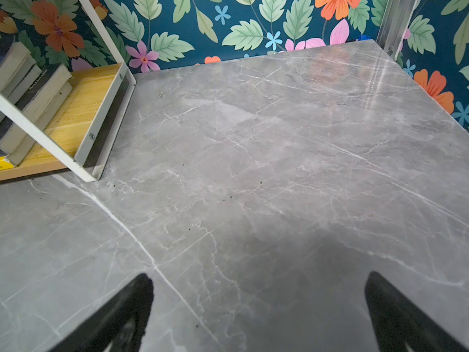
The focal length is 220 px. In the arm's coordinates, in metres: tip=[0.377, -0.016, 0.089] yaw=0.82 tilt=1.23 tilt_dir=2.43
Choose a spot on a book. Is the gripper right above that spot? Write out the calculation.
Book: at (9, 69)
Spot straight below the gripper: (266, 318)
Gap right in the picture ≈ -0.261 m
Gap up in the picture ≈ 0.200 m
Picture right, in the arm's axes = (cos(yaw), sin(yaw)) = (cos(0.82), sin(0.82)) = (0.682, 0.731)
Picture up, in the arm's axes = (-sin(yaw), cos(yaw)) = (-0.731, 0.682)
Move = gap right * picture right + gap up * picture up = -0.261 * (0.682, 0.731) + 0.200 * (-0.731, 0.682) = (-0.324, -0.054) m
Goal = tip + move = (0.377, -0.016) + (-0.324, -0.054) = (0.053, -0.070) m
Distance to move = sqrt((-0.324)^2 + (-0.054)^2) = 0.328 m
Lined up (within 0.02 m)? 0.328 >= 0.02, so no
